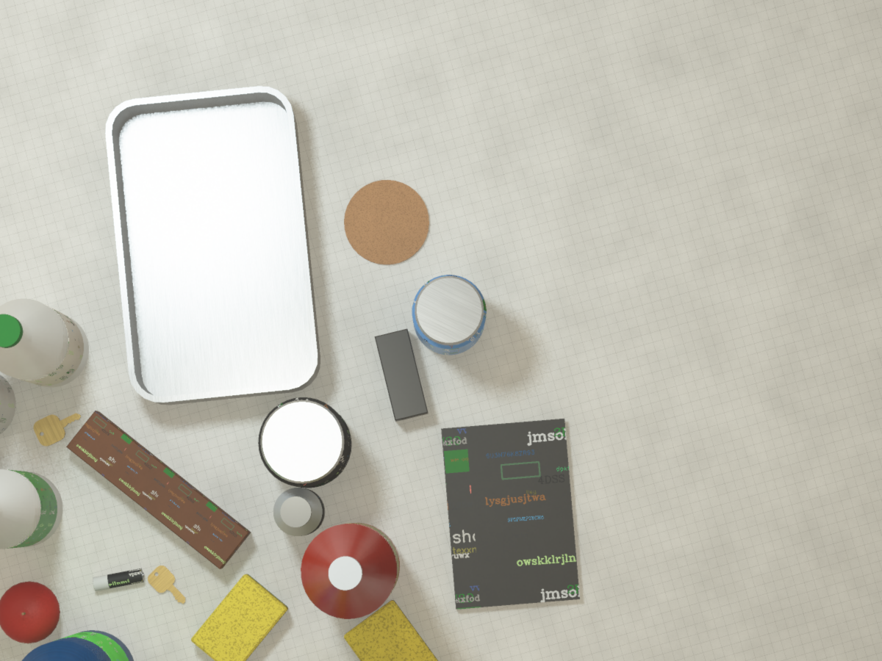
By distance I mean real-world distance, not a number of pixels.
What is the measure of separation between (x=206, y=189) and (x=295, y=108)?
0.403 ft

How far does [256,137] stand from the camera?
2.771 metres

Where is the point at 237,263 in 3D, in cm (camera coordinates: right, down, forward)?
(-20.7, -6.8, 276.2)

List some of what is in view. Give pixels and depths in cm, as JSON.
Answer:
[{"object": "sponge", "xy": [239, 621], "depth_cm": 271.3}, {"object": "block", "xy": [401, 374], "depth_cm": 272.6}]

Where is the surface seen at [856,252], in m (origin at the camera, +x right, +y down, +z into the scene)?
(0.423, -0.080, 2.765)

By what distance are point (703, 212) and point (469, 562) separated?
428 millimetres

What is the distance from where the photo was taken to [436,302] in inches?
103.61

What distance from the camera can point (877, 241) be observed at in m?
2.766

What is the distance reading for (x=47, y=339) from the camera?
8.360 ft

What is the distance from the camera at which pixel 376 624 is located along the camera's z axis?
2716 millimetres

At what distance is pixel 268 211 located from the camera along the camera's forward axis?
2766 millimetres

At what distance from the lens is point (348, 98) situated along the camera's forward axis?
2.776 metres

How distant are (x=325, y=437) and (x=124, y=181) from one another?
1.180 feet

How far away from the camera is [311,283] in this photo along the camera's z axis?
271.7 cm

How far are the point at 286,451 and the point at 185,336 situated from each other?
20.4 centimetres
